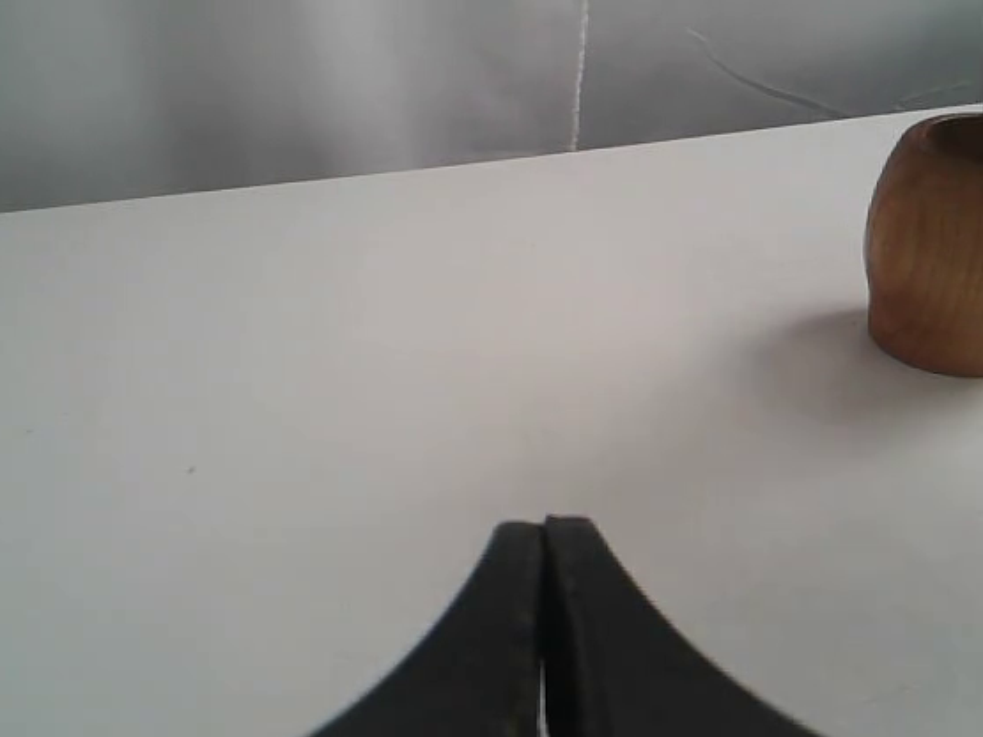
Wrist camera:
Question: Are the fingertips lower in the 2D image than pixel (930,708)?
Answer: no

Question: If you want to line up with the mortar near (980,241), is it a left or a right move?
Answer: right

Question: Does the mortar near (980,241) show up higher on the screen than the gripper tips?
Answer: yes

